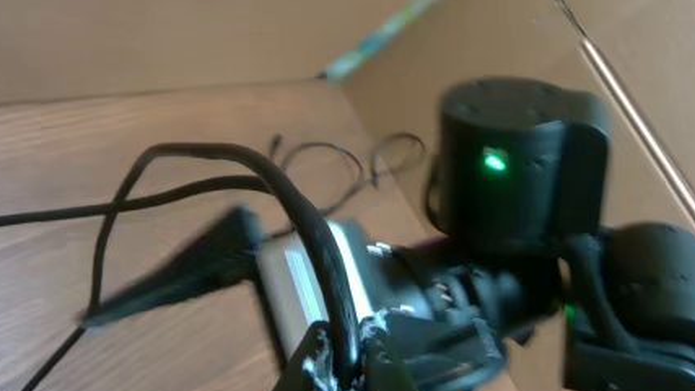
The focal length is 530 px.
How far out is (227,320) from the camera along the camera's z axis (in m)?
0.66

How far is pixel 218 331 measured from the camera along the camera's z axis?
648 mm

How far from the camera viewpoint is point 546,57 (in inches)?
34.58

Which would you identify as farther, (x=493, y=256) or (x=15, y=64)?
(x=15, y=64)

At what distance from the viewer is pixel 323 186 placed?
3.011 ft

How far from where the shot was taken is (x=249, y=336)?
26.60 inches

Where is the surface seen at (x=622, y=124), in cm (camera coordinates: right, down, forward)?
(44.5, -11.5, 83.9)

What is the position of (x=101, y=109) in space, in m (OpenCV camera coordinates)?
(-0.314, -0.110, 0.674)

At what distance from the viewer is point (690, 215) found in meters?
0.82

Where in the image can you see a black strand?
[199,152]

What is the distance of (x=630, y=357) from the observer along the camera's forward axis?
0.21m

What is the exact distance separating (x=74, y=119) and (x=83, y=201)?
110 mm

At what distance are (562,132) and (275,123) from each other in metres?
0.74

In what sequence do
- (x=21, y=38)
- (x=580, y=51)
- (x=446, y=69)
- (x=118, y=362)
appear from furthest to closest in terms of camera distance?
(x=446, y=69), (x=580, y=51), (x=118, y=362), (x=21, y=38)

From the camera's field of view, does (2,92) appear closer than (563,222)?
No

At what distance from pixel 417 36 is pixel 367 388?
1.00m

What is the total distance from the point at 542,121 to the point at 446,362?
10.3 centimetres

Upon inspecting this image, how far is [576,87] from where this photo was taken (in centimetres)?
86.4
